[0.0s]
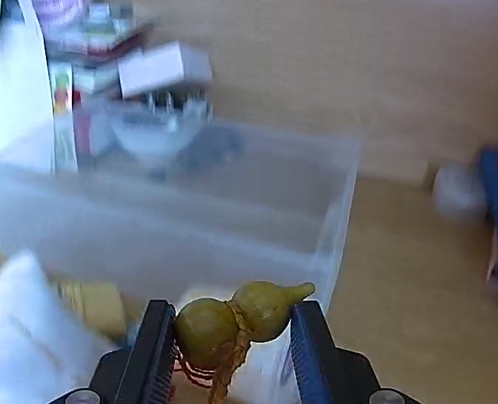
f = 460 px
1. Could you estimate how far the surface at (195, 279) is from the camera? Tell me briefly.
28.1 cm.
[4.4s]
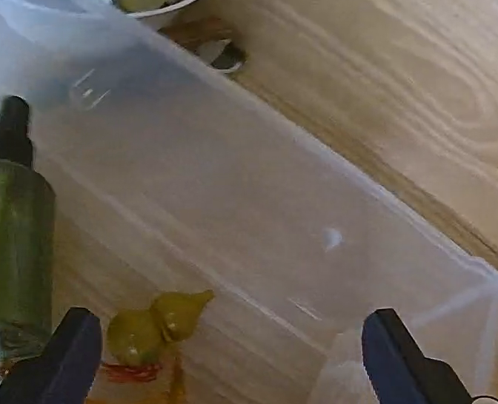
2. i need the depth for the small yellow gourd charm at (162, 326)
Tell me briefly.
Roughly 15.6 cm.
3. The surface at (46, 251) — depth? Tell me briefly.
It's roughly 12.9 cm from the lens.
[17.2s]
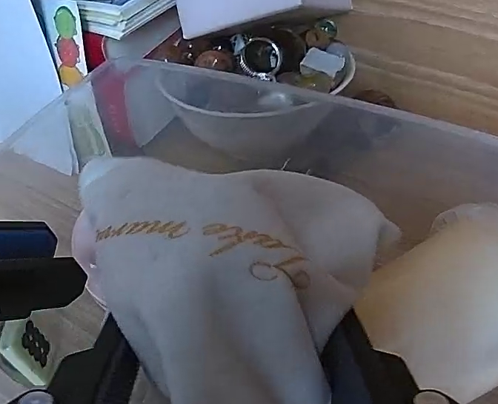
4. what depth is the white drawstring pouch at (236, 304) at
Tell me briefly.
Somewhere near 9.4 cm.
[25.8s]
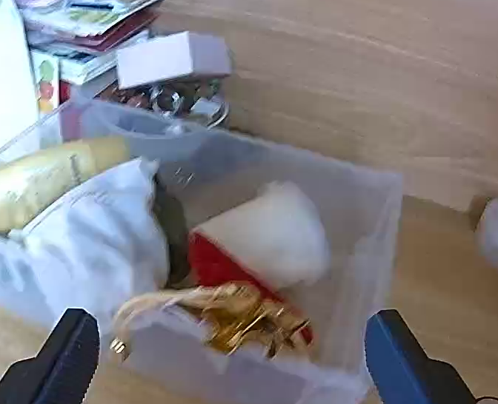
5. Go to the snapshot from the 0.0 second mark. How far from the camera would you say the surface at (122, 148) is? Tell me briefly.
The camera is 44.1 cm from the surface at (122, 148).
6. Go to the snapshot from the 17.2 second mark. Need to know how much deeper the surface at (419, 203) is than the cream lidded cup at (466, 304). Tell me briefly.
By about 6.4 cm.
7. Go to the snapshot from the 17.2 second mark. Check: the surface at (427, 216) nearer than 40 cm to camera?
Yep.
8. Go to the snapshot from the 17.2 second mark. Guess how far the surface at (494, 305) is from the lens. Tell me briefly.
That's 11.8 cm.
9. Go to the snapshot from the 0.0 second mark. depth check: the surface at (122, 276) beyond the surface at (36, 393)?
Yep.
